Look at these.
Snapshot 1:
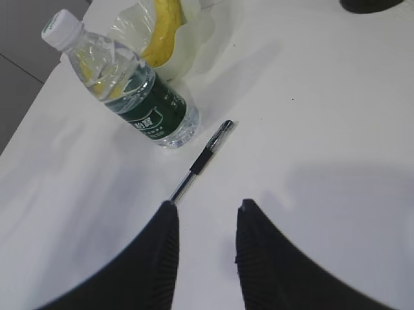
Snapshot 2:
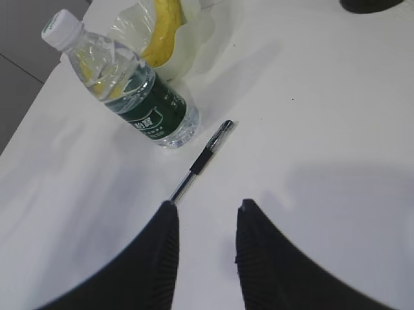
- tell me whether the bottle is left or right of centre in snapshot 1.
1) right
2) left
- 2)
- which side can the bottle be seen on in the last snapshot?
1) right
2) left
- 2)
